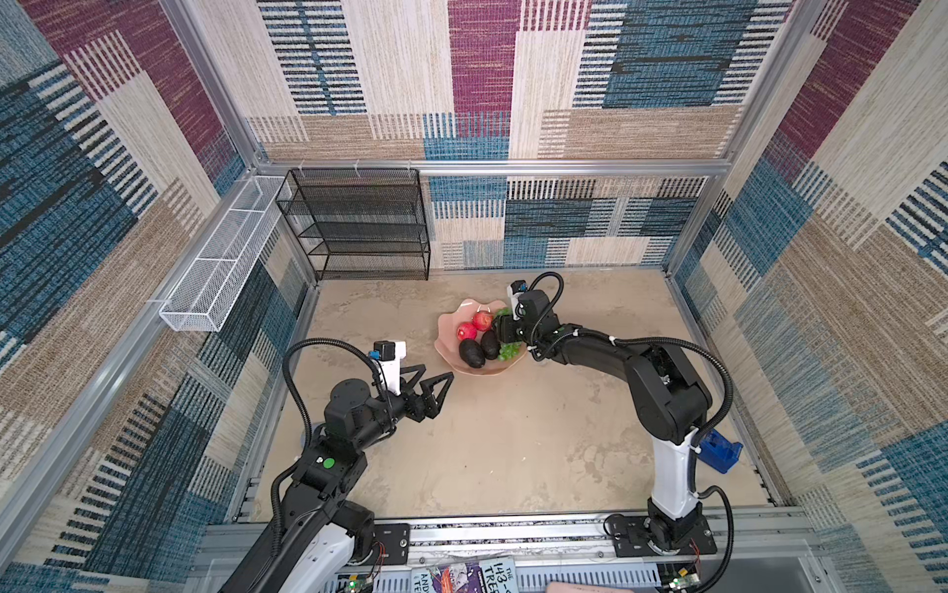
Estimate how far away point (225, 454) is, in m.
0.834
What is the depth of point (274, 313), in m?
1.055
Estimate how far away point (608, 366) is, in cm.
63.3
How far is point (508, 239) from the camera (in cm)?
118.5
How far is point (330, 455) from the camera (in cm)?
55.5
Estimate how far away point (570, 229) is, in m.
1.162
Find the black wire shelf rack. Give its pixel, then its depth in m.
(347, 224), 1.124 m
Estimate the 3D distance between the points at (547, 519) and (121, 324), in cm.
85.3
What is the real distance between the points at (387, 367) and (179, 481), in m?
0.479
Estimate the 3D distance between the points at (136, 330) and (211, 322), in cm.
10.2
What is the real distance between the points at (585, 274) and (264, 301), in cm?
95.6
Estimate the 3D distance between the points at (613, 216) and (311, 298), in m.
0.991
